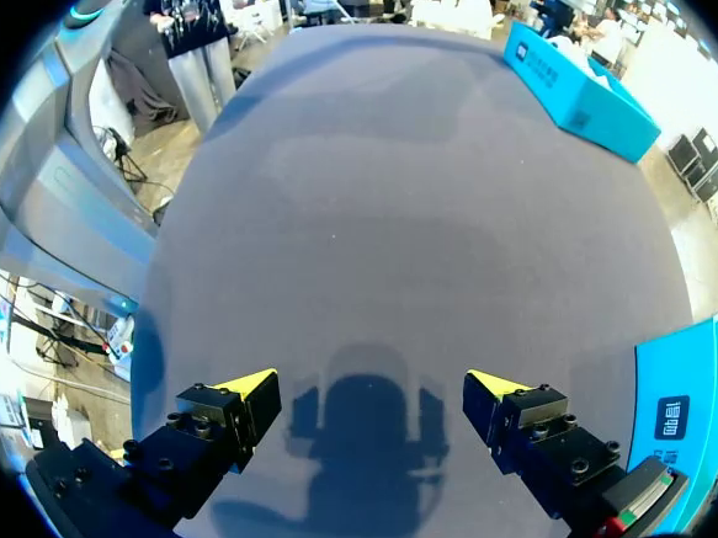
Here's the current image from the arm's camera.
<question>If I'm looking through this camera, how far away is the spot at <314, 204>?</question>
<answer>About 10.6 inches.</answer>
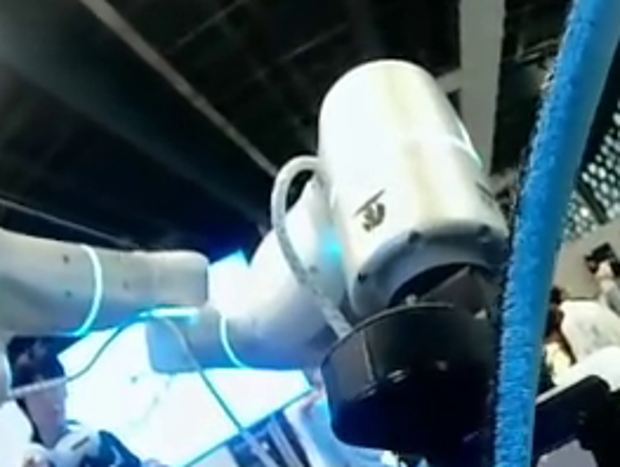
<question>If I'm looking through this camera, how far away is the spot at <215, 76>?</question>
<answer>About 215.5 inches.</answer>
